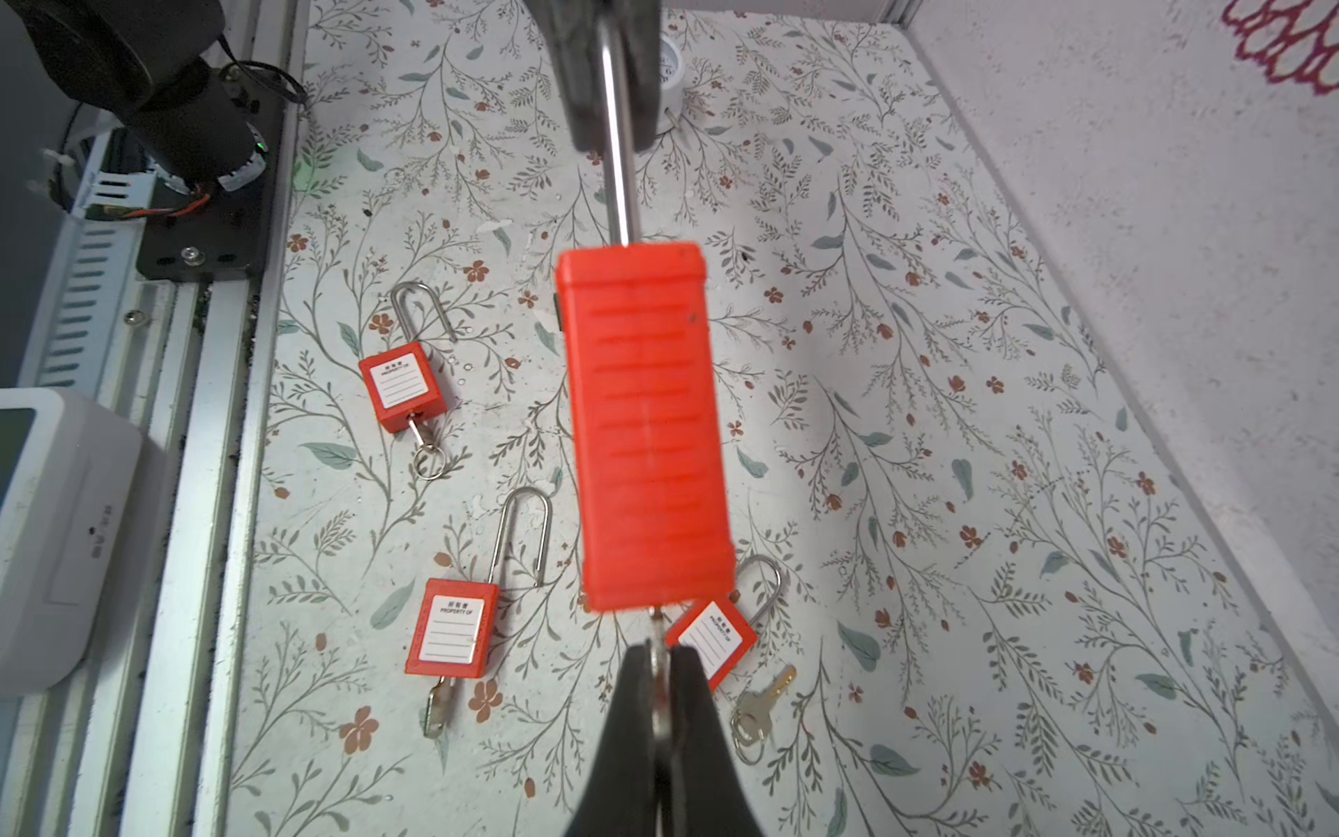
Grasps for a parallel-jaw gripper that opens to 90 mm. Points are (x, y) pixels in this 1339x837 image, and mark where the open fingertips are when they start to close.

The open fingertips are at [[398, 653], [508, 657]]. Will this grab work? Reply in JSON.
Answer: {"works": true}

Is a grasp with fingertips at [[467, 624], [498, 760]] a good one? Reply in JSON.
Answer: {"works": false, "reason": "finger_hits_object"}

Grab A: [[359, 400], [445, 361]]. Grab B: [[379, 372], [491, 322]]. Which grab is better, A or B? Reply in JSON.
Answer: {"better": "A", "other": "finger_hits_object"}

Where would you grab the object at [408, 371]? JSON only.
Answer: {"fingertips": [[364, 422], [457, 385]]}

